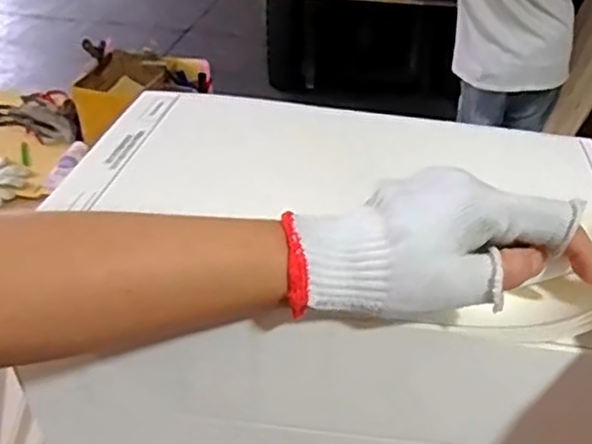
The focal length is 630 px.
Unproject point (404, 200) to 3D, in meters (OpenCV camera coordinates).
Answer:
(0.054, -0.010, 0.315)

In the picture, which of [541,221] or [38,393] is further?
[38,393]

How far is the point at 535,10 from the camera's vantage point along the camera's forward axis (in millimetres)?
1999

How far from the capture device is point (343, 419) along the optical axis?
1.236ft

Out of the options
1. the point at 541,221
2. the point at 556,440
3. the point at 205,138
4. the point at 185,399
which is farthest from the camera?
the point at 205,138

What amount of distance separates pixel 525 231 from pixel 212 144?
0.292 m

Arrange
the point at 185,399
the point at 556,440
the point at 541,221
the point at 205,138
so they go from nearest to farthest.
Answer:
the point at 541,221
the point at 556,440
the point at 185,399
the point at 205,138

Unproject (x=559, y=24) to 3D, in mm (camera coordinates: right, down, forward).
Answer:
(823, -608, 2003)

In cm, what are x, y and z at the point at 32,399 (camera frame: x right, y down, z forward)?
(-16.2, 11.2, 40.6)

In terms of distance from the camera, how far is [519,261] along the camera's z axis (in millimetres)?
294

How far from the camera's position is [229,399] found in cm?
38.5

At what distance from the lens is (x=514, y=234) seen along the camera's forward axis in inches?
11.76

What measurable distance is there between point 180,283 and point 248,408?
4.82 inches

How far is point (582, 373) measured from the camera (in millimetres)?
326

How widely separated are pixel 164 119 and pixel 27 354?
26.7 centimetres

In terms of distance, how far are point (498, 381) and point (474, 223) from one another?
0.103 metres

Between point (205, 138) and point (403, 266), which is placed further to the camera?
point (205, 138)

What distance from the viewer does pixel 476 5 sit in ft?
6.978

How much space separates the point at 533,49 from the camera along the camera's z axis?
207.6cm

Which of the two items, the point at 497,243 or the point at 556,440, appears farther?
the point at 556,440

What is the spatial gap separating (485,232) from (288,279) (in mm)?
97

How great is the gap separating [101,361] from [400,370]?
0.581 feet

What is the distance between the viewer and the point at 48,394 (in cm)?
40.0
